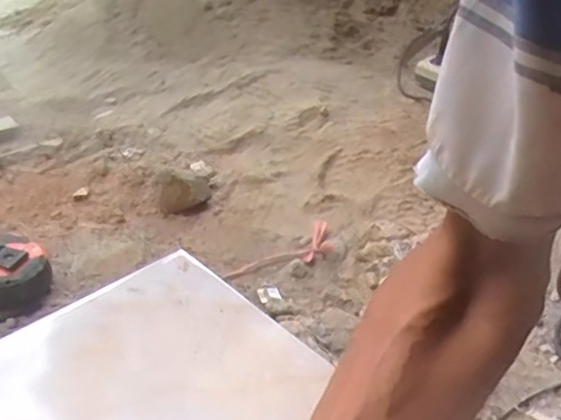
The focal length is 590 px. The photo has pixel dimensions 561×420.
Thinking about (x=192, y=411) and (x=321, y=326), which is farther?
(x=321, y=326)

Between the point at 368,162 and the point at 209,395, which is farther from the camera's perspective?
the point at 368,162

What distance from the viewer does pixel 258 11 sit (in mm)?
1256

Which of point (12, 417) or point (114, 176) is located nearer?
point (12, 417)

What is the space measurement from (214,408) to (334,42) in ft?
3.243

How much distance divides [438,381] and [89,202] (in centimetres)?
65.0

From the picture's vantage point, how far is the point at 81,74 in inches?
46.41

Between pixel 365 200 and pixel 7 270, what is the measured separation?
45.8 cm

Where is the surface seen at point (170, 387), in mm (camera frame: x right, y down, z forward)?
(-76, 123, 405)

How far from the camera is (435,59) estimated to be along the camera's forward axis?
1096mm

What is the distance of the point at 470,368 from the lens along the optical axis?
304mm

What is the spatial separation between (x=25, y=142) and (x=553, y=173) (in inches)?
35.22

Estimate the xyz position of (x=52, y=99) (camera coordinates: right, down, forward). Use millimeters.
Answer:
(-435, -210, 1105)

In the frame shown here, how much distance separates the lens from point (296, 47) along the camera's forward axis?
3.977 ft

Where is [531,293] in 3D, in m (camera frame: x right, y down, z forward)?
(0.146, 0.049, 0.349)

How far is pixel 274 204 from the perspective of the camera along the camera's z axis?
82.0cm

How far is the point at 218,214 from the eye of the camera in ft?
2.632

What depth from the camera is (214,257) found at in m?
0.714

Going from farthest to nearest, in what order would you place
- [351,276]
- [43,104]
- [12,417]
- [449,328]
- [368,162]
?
[43,104], [368,162], [351,276], [12,417], [449,328]

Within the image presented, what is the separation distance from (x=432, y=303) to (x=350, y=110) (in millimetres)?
763

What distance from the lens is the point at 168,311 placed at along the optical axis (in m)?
0.464

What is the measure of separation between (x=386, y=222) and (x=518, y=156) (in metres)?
0.488

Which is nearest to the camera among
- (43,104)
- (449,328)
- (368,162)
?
(449,328)
